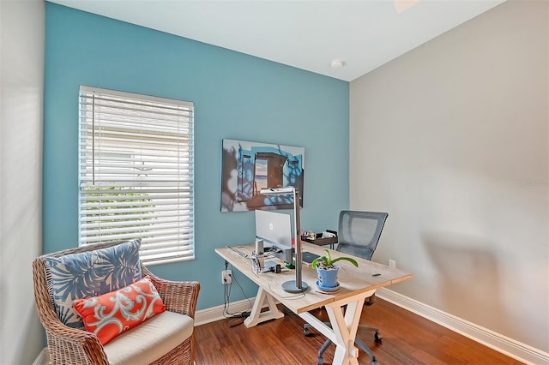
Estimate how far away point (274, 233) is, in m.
1.912
